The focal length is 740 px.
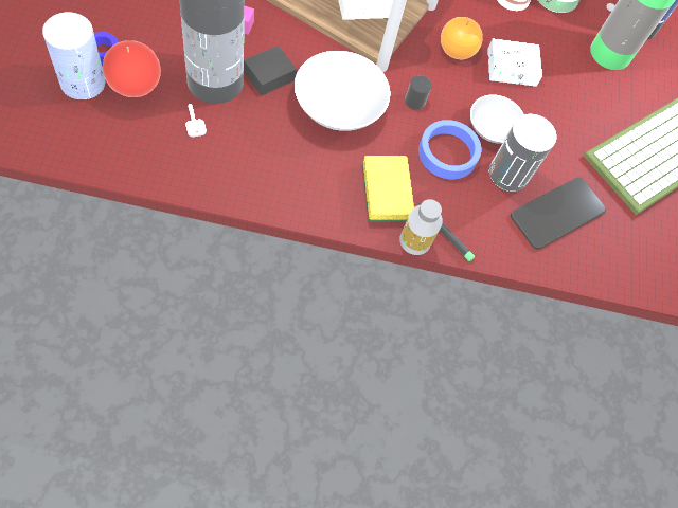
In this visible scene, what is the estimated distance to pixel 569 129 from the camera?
122.6cm

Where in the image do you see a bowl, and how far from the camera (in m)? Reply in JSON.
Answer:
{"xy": [341, 90], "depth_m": 1.195}

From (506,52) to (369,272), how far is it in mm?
663

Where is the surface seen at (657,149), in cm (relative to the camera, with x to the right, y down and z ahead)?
(53.0, -17.4, 121.0)

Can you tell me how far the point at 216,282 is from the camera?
1680mm

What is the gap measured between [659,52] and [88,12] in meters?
1.000

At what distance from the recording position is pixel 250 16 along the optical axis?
1204 millimetres

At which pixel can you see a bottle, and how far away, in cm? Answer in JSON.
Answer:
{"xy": [422, 228], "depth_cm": 102.1}

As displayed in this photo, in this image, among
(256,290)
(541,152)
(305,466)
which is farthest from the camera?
(256,290)

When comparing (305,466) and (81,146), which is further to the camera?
(305,466)

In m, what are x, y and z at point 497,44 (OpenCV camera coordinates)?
(0.271, -0.357, 1.250)

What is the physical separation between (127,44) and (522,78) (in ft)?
2.102

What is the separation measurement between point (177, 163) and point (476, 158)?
0.458 metres

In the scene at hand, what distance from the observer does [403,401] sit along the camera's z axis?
5.293 ft

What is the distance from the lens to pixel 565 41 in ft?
4.303

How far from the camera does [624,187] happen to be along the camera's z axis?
3.843ft

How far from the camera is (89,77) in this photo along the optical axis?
109.0cm

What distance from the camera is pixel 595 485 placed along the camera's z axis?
1586mm

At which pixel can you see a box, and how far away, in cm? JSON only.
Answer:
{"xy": [514, 62], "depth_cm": 123.7}

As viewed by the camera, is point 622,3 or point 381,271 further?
point 381,271

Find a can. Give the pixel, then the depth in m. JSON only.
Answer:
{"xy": [74, 55], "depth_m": 1.038}
